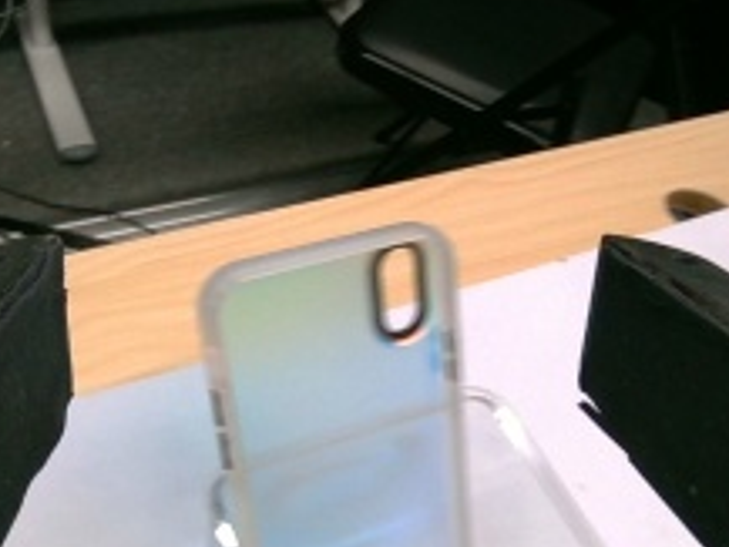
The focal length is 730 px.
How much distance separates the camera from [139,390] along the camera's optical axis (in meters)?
0.293

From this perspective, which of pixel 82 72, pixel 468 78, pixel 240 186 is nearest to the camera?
pixel 468 78

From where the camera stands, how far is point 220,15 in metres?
1.774

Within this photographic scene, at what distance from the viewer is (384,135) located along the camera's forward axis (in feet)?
5.064

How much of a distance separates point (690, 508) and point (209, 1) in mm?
1915

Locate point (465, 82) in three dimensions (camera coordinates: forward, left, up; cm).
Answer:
(93.7, -12.3, 24.0)

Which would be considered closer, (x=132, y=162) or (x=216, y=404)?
(x=216, y=404)

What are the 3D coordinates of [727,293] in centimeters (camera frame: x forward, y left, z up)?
(9.4, -4.4, -0.2)

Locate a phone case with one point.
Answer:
[337, 448]

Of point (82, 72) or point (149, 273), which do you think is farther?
point (82, 72)

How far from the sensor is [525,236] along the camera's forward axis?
1.461 ft

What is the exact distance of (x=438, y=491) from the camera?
233 mm

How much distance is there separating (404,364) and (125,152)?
50.12 inches

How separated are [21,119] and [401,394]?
138.6 cm

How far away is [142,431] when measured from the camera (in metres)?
0.282

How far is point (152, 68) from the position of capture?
5.150 feet

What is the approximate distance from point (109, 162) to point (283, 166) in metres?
0.337

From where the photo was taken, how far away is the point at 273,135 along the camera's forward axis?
1497mm
